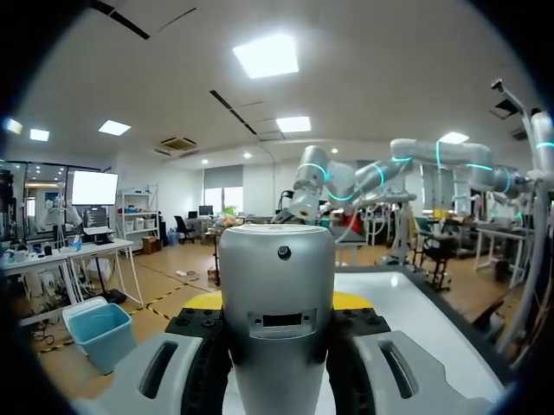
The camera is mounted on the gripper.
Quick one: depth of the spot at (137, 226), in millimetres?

3352 millimetres

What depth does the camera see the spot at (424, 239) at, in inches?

84.2 inches

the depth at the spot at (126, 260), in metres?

2.684 metres

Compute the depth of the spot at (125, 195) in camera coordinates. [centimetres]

322.6 centimetres

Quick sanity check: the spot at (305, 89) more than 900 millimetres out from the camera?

yes

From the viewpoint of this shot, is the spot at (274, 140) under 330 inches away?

yes

